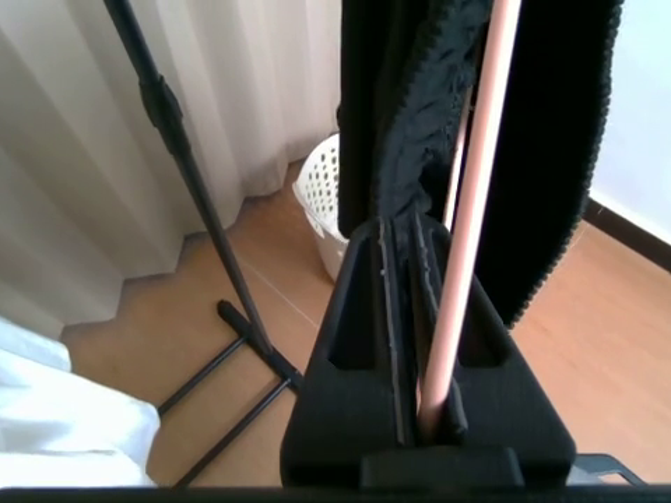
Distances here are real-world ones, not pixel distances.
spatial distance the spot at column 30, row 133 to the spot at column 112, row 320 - 58.3 centimeters
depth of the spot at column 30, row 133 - 83.5 centimeters
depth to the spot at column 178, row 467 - 104.7 centimeters
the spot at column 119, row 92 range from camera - 90.8 centimeters
